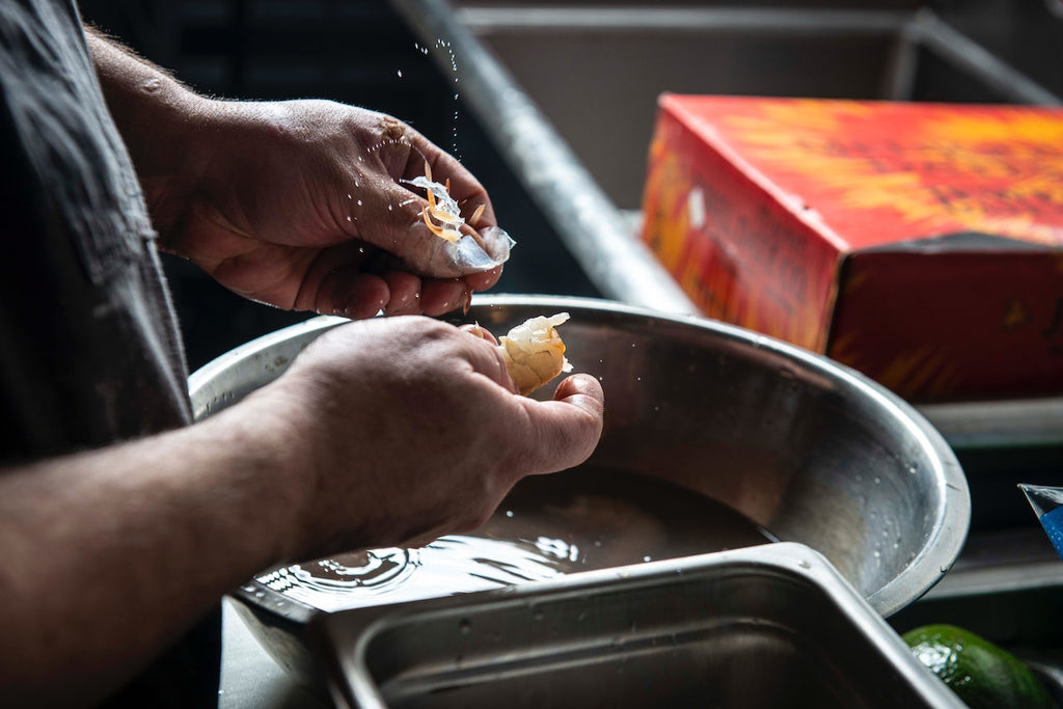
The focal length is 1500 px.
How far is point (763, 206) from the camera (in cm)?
89.3
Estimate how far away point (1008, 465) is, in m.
0.82
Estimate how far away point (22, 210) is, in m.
0.51
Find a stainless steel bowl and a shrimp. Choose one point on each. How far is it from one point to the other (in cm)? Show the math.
Stainless steel bowl: at (716, 439), depth ≈ 76.5 cm
Shrimp: at (535, 352), depth ≈ 64.0 cm
Difference across the image ≈ 10.3 cm
Depth difference = 76.5 − 64.0 = 12.5 cm
Distance = √(difference across the image² + depth difference²) = √(10.3² + 12.5²) = 16.2 cm
